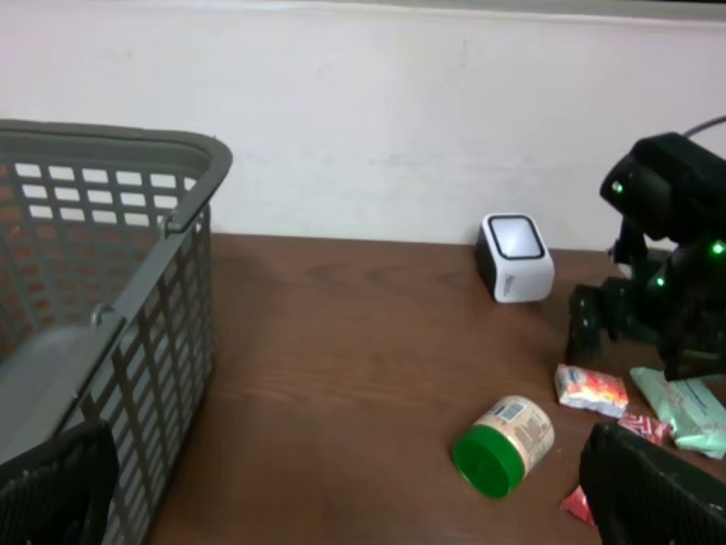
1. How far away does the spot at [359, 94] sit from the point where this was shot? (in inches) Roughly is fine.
28 in
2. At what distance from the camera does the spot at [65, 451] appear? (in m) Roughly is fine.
0.08 m
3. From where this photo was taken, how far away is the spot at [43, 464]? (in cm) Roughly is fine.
8 cm
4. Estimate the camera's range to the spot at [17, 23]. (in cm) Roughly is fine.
64 cm
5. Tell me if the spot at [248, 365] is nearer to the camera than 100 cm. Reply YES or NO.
YES
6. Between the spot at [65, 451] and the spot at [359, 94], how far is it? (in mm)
680 mm
